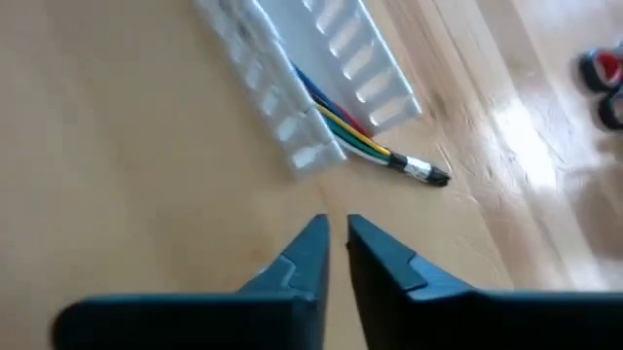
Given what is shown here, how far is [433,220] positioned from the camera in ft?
0.611

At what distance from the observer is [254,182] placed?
0.149m

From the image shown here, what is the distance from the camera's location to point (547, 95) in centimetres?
24.9

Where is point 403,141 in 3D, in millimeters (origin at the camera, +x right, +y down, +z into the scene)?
(55, -21, 187)

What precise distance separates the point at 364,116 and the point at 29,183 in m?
0.152

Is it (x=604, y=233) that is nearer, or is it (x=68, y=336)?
(x=68, y=336)

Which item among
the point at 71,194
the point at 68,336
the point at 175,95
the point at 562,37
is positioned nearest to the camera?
the point at 68,336

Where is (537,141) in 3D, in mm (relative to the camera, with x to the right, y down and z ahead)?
(170, -26, 235)

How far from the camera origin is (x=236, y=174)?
147 mm

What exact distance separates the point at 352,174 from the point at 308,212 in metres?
0.033

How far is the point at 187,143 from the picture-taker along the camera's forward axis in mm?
141

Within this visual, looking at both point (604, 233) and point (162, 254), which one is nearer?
point (162, 254)

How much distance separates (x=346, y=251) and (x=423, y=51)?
0.459ft

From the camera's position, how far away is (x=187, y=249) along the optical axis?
134 millimetres

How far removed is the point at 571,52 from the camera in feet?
0.896

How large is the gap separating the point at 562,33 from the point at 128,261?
36.2 centimetres

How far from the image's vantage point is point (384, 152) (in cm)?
17.4
